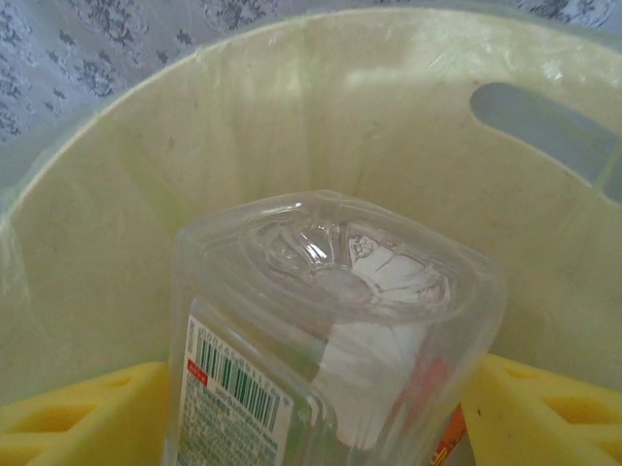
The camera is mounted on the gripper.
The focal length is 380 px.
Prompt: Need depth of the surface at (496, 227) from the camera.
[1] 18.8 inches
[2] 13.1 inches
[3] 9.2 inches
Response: 3

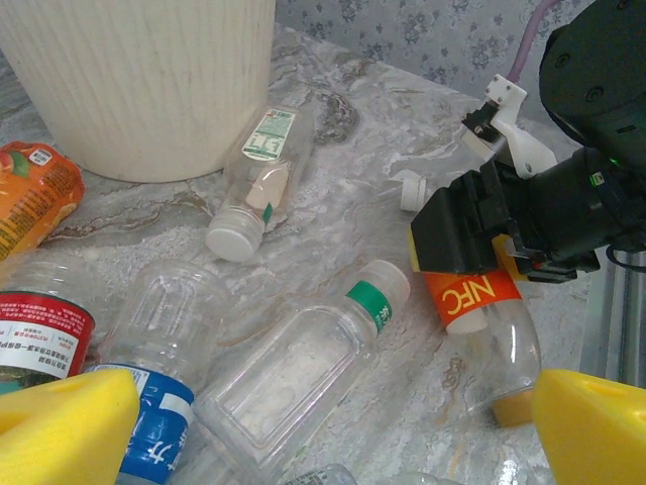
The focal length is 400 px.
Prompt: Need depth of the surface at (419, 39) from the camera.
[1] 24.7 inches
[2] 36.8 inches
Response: 1

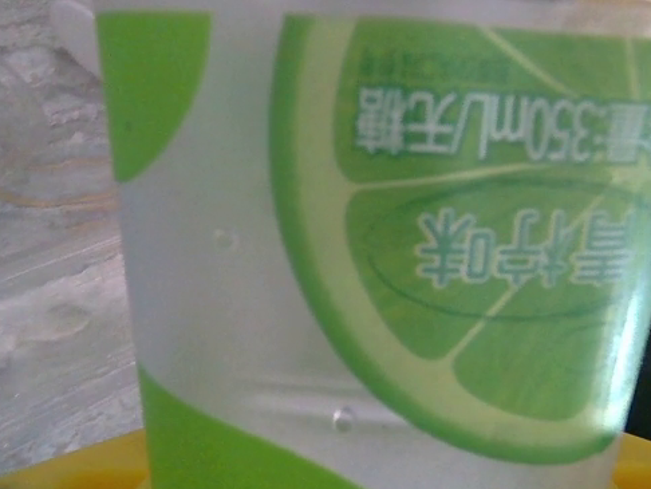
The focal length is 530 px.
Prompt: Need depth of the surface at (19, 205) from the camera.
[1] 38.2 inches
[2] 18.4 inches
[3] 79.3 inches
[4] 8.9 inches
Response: 4

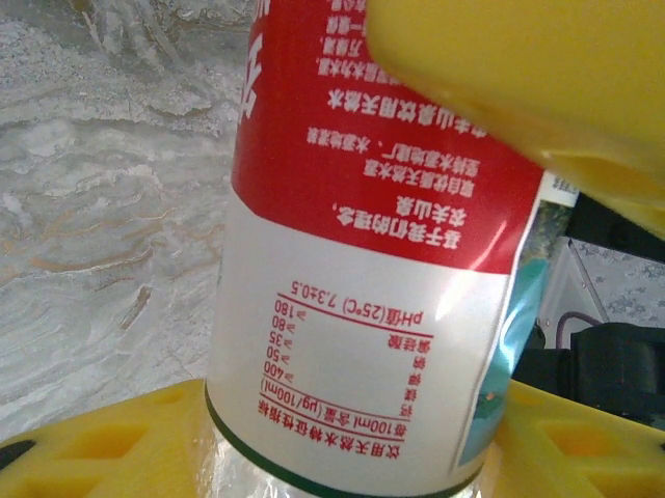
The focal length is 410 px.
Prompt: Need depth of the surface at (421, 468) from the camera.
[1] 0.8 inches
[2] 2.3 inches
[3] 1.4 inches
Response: 2

